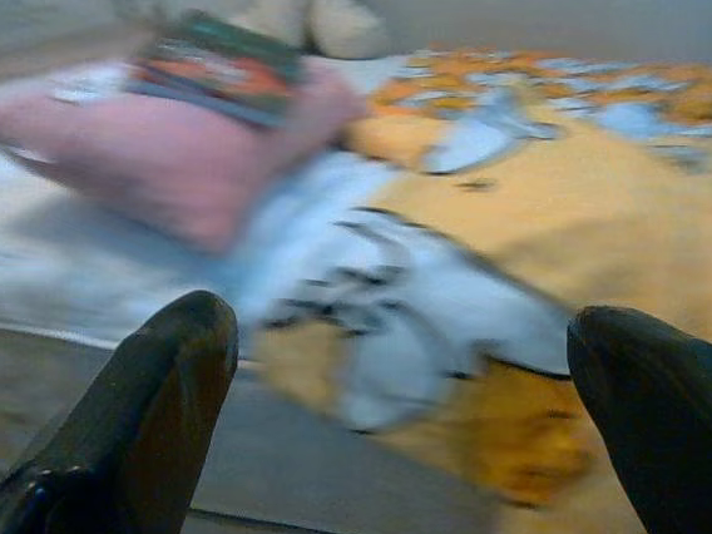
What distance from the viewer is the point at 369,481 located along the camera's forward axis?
0.486 metres

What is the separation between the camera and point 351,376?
16.49 inches

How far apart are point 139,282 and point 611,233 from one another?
0.406 meters

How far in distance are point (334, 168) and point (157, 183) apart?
22.1cm

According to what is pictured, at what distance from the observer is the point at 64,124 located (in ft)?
1.443

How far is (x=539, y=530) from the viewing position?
1.213ft

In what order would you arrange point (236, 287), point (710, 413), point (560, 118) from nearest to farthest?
point (710, 413)
point (236, 287)
point (560, 118)

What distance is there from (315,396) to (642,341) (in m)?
0.369

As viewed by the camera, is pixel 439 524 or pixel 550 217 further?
pixel 439 524

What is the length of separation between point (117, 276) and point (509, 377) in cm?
36.1

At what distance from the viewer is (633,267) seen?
0.376 meters

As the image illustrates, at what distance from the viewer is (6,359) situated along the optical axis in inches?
20.22

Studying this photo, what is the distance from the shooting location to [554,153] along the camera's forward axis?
0.487 metres

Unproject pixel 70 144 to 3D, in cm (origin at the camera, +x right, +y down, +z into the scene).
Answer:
(-24.3, -10.4, 43.5)

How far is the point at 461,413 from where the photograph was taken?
410 millimetres

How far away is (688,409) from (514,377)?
34.8 cm

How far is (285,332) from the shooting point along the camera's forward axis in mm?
424

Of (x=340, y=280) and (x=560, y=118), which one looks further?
(x=560, y=118)

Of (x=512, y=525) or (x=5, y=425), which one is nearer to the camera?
(x=512, y=525)

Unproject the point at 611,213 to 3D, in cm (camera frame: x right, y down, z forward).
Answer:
(20.0, -4.2, 39.4)

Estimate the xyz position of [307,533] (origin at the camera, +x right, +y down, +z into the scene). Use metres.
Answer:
(-0.054, 0.298, 0.560)

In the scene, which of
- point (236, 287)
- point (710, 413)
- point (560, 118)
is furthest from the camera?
point (560, 118)

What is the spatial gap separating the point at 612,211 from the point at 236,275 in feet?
1.043
